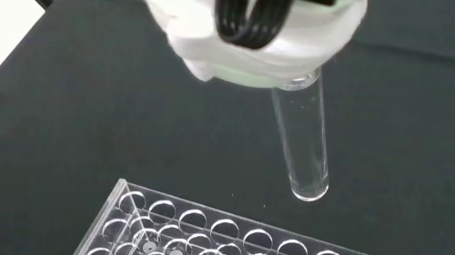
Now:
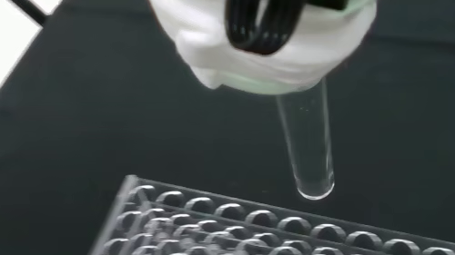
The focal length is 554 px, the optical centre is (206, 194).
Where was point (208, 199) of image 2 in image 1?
[202, 212]
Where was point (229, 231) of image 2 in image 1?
[221, 249]
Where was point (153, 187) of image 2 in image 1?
[144, 194]
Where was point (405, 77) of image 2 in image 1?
[422, 98]
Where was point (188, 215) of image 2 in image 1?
[179, 227]
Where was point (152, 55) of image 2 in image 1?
[156, 52]
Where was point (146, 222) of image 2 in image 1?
[133, 232]
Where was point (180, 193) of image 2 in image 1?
[173, 204]
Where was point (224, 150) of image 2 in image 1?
[223, 159]
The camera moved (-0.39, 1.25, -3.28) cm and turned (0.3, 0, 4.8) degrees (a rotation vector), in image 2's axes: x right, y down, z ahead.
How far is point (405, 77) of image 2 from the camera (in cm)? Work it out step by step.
In image 1: (422, 98)
Lens distortion: small
Corrected for the turn = (422, 98) rotated by (-0.3, 0, -4.8) degrees = (413, 83)
Shift in x = 413 - 405 = 8 px, too small to triangulate
Depth by eye ≈ 56.1 cm
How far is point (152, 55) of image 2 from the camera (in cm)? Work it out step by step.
In image 1: (156, 52)
Lens distortion: small
Corrected for the turn = (156, 52) rotated by (-0.3, 0, -4.8) degrees = (144, 60)
Shift in x = 144 - 152 = -8 px, too small to triangulate
Depth by eye ≈ 63.1 cm
